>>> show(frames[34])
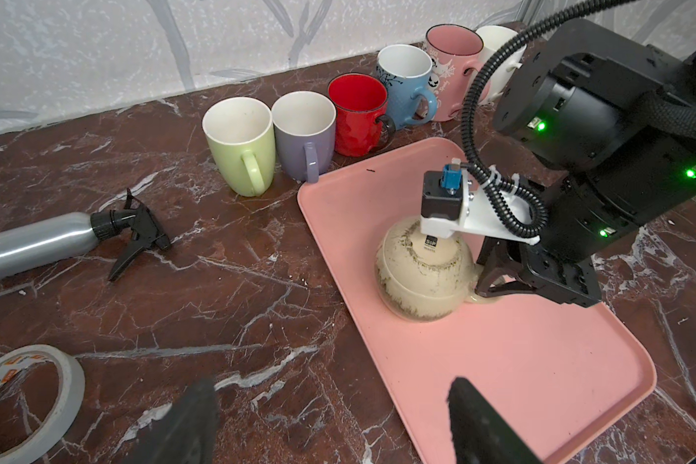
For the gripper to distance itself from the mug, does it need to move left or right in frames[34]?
right
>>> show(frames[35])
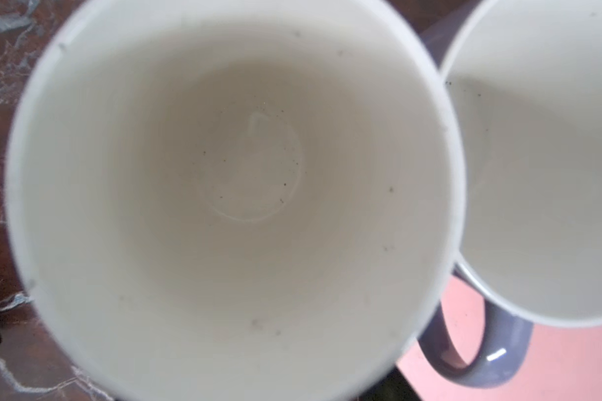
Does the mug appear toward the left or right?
right
